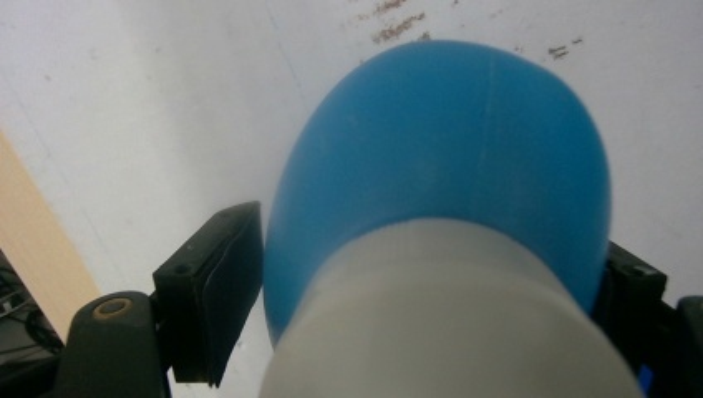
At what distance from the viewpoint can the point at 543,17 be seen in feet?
0.593

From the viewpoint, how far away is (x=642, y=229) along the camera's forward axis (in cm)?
20.8

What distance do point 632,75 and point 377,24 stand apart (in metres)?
0.134

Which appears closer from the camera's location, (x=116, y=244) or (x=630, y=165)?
(x=630, y=165)

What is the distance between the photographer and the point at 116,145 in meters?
0.234

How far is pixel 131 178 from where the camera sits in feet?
0.788

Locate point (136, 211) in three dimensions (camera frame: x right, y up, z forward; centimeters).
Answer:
(-14.9, -0.8, 24.8)

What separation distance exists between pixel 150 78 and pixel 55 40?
0.204ft

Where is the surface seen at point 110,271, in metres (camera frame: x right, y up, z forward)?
(-0.181, -0.054, 0.267)

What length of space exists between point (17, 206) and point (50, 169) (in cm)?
6.3

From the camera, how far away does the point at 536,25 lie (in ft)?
0.598

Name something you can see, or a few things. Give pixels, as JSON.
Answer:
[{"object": "bottle", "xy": [440, 156]}]

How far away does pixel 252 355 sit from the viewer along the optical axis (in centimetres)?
27.6

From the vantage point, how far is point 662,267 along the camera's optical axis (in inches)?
8.39

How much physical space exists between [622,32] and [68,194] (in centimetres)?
35.1

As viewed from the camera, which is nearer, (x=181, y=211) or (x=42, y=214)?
(x=181, y=211)

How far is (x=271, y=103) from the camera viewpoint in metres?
0.212

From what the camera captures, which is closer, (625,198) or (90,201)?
(625,198)
